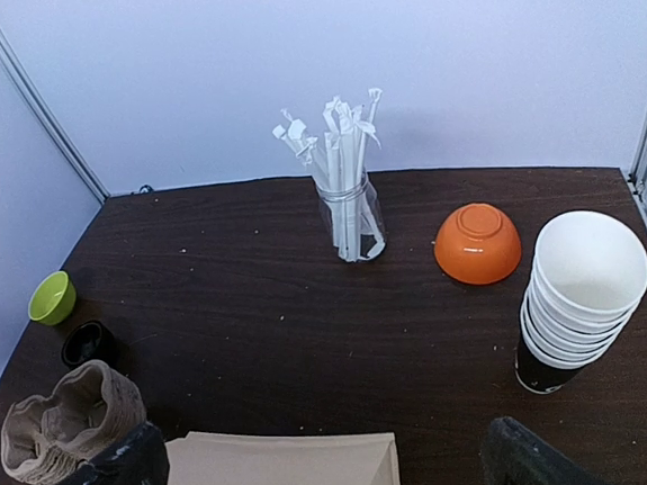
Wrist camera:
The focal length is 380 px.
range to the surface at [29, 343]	0.587 m.
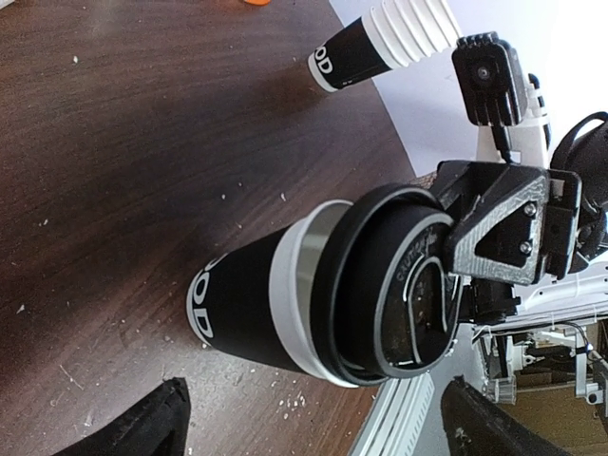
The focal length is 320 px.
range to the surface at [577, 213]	0.140 m.
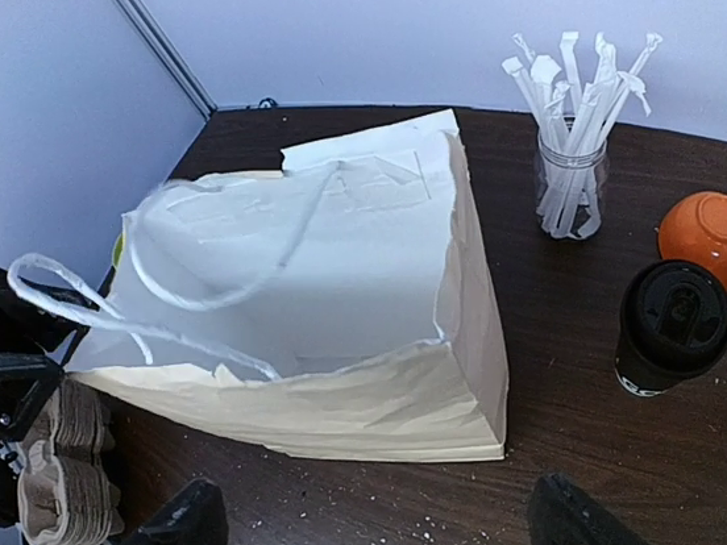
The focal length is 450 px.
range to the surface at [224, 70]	0.745 m.
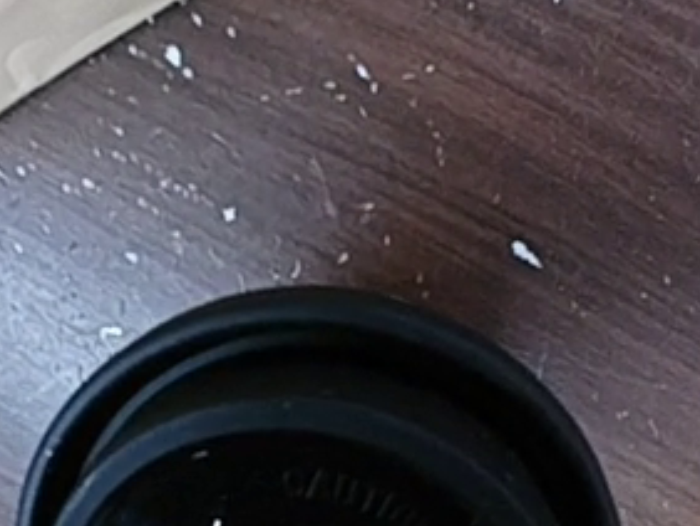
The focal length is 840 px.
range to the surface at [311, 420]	0.100 m.
